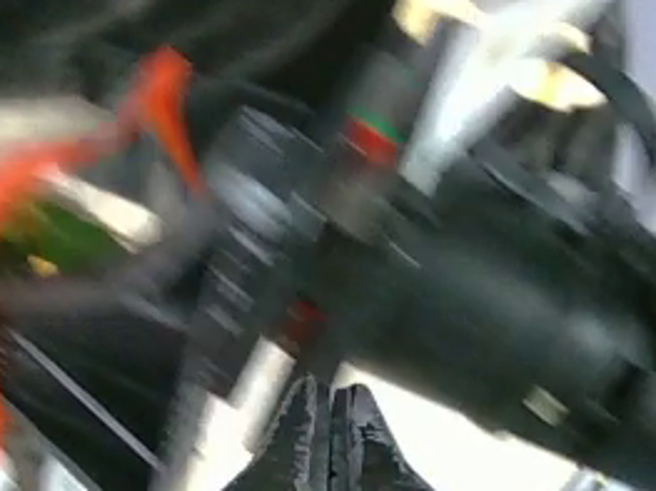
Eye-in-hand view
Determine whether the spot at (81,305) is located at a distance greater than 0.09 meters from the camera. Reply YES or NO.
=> YES
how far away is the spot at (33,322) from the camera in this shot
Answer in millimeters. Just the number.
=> 212
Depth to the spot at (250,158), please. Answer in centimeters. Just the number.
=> 17.1
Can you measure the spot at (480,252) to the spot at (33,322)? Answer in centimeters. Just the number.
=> 9.7
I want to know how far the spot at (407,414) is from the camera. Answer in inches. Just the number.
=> 22.7
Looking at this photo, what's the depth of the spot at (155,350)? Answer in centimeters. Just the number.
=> 20.0
